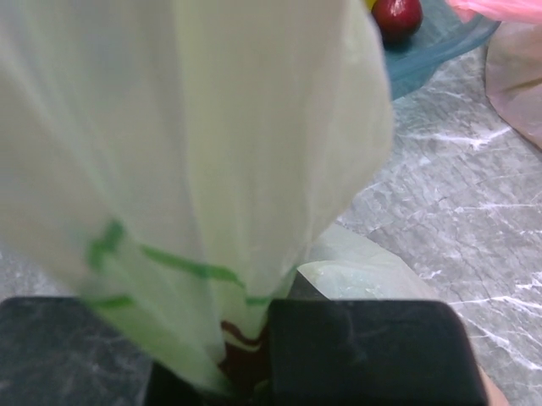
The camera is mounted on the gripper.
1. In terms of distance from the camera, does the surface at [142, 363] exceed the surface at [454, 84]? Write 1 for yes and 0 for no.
0
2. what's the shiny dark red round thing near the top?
a red fruit, maybe a cherry or plum
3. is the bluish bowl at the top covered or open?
the part of it in view looks open.
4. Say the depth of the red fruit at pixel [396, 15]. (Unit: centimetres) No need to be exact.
33 cm
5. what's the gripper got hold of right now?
it looks like it's holding a thin, whitish plastic bag with green markings.
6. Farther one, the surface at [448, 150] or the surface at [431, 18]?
the surface at [431, 18]
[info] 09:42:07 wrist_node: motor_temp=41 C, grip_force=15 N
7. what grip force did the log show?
15 N
